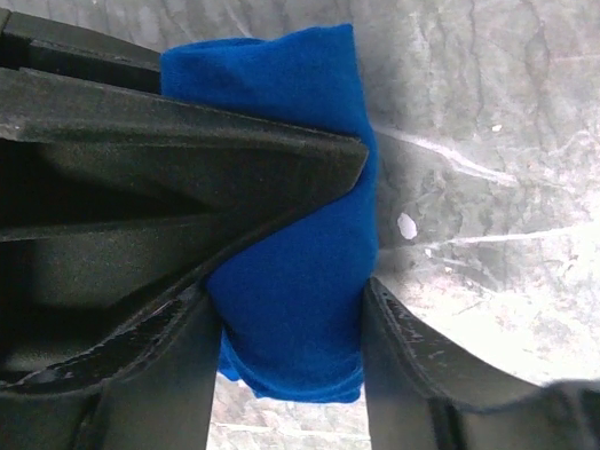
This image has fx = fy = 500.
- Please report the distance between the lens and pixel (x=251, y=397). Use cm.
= 19.3
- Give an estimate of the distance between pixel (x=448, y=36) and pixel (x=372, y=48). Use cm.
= 2.0
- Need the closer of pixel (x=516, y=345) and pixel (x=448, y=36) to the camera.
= pixel (x=448, y=36)
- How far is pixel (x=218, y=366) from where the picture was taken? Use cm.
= 14.3
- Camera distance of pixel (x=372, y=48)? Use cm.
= 13.3
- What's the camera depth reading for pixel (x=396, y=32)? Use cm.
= 13.0
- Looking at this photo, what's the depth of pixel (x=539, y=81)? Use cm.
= 12.5
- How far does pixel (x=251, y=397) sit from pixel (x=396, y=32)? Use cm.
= 14.1
